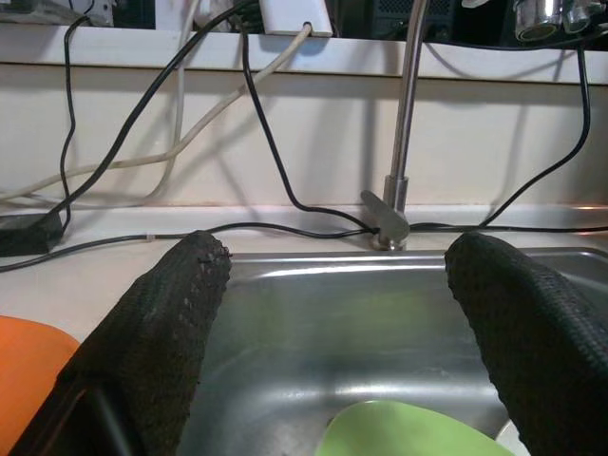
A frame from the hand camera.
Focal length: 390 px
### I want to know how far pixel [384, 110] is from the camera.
482 mm.

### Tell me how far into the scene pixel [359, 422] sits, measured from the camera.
423 mm.

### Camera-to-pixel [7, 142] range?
439 mm.

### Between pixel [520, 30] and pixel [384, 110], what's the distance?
255 mm.

